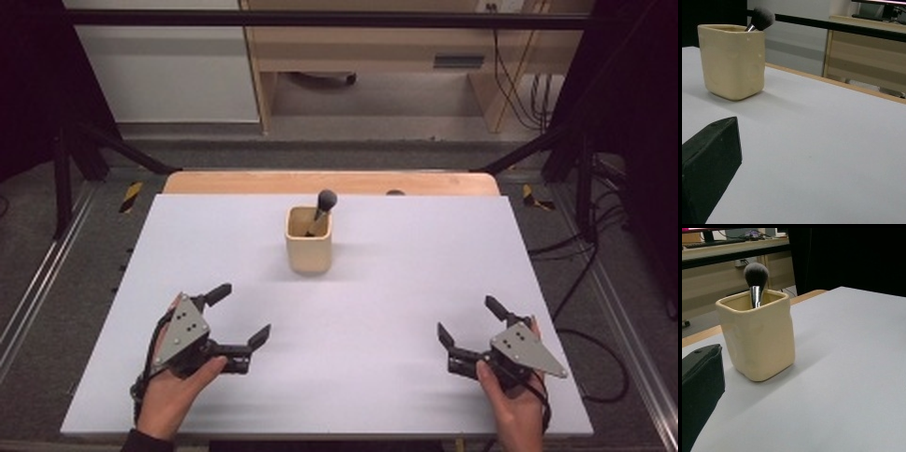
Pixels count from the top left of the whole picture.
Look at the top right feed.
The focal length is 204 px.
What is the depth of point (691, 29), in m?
1.056
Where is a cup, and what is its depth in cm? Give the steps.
Position in the image: (732, 61)
Edge pixels: (702, 62), (764, 62)
Size in the image = 764 - 702 = 62 px
True size: about 9.7 cm
Depth = focal length * true size / size in the image = 204 * 9.7 / 62 = 31.9 cm
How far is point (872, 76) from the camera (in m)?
1.469
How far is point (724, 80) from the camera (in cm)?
31.8
